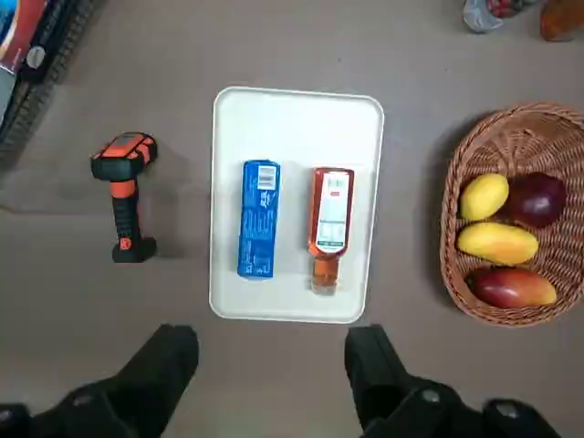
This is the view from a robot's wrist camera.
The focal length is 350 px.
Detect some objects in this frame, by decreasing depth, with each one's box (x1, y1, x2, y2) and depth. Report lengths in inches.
red mango: [467, 267, 557, 308], 21.9 in
white tray: [209, 87, 384, 323], 21.9 in
brown wicker basket: [440, 103, 584, 327], 21.6 in
yellow mango: [457, 223, 538, 265], 21.4 in
yellow mango: [460, 173, 509, 221], 20.8 in
brown bottle: [308, 168, 354, 293], 20.2 in
blue box: [237, 160, 280, 278], 20.2 in
orange black power tool: [91, 132, 158, 263], 18.6 in

